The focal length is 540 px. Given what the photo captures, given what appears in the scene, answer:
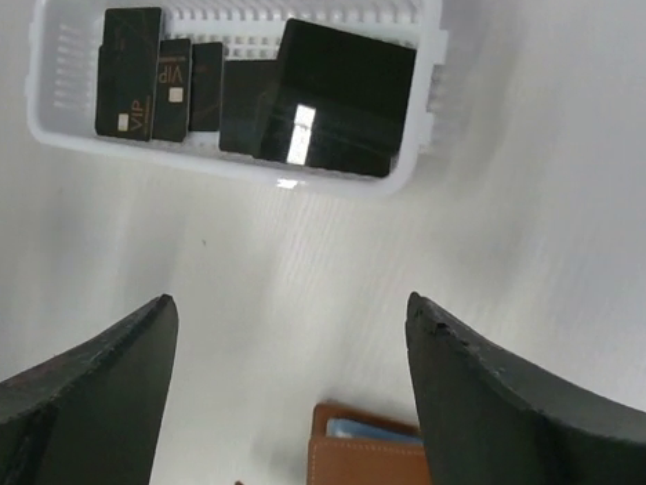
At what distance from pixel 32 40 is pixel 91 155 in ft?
0.275

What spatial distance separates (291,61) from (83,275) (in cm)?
22.8

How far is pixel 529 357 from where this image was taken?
0.261m

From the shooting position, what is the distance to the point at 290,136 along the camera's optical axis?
0.992ft

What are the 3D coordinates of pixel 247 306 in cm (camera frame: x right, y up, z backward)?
(-4.6, -3.9, -33.2)

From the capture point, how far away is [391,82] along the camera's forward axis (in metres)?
0.272

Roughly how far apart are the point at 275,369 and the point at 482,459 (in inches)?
9.66

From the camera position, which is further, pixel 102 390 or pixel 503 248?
pixel 503 248

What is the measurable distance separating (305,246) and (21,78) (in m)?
0.286

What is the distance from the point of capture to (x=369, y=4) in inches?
10.64

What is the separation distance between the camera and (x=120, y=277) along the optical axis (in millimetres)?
379

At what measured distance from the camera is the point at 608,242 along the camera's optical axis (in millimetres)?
243

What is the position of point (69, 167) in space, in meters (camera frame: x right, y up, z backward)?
(-0.190, 0.056, -0.397)

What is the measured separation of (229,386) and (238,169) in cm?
14.3

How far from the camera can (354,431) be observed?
286mm

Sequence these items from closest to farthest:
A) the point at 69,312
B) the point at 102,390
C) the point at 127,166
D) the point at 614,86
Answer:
1. the point at 102,390
2. the point at 614,86
3. the point at 127,166
4. the point at 69,312

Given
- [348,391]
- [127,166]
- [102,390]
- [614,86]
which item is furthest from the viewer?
[127,166]

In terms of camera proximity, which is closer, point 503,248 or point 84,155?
point 503,248

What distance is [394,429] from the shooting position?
0.291m

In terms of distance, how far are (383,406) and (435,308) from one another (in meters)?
0.177

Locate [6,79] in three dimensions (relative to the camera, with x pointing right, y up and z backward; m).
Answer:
(-0.258, 0.133, -0.426)

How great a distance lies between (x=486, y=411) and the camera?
3.49 inches

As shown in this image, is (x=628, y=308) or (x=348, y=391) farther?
(x=348, y=391)
